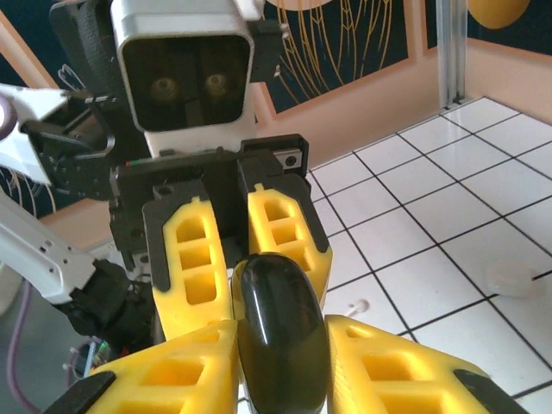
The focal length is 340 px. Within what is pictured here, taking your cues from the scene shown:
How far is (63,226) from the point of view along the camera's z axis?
749mm

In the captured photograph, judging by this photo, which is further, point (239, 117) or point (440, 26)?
point (440, 26)

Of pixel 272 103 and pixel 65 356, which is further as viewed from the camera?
pixel 272 103

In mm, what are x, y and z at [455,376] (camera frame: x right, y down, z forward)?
(32, 30, 60)

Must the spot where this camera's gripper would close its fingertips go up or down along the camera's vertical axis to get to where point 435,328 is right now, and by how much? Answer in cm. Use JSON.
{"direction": "down", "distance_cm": 10.4}

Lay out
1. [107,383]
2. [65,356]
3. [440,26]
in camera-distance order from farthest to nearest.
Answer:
1. [440,26]
2. [65,356]
3. [107,383]

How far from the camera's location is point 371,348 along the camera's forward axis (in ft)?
0.233

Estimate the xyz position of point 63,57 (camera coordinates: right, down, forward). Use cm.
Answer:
(-36.4, -26.2, 57.7)

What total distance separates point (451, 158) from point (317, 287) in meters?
0.582

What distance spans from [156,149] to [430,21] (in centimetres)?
74.6

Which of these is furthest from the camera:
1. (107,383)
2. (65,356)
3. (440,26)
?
(440,26)

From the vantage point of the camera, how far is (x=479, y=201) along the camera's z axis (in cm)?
51.5

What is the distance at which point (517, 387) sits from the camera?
1.086 ft

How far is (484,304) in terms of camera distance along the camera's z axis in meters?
0.400

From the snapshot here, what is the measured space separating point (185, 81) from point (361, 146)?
25.94 inches

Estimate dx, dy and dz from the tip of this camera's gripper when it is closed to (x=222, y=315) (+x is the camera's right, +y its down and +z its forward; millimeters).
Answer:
(-19, -1, 17)

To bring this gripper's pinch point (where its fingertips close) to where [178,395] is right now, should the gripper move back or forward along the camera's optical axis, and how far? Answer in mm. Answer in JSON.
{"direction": "back", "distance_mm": 36}

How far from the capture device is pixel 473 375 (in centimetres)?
6.1

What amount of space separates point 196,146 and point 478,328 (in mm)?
385

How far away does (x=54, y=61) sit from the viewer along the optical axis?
577mm

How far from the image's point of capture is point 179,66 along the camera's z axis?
0.357 ft

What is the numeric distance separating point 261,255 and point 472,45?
0.799 meters

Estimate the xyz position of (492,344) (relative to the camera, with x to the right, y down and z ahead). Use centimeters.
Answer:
(23.6, 14.5, 36.6)

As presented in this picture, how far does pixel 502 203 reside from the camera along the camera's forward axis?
498 millimetres

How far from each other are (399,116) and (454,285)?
1.591 ft

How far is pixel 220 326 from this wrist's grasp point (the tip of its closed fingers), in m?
0.019
